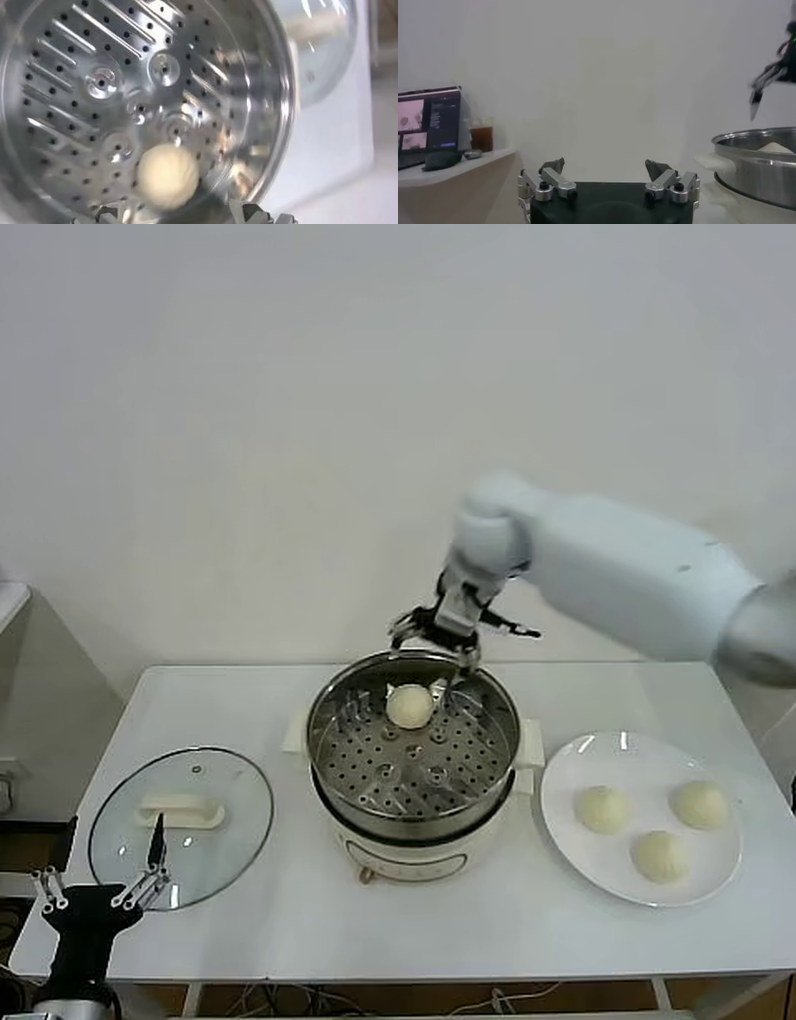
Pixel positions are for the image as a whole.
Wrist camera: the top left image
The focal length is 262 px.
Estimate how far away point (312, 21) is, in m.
0.44
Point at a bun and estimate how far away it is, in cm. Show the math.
Pixel: (166, 177)
Edge pixels: (165, 208), (171, 144)
Span in pixels = sqrt((171 - 165)**2 + (208 - 144)**2) = 64 px
Physical span ~ 7.3 cm
Distance = focal length * physical span / span in pixels = 262 * 7.3 / 64 = 29.9 cm
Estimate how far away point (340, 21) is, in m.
0.45
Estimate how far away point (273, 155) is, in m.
0.29
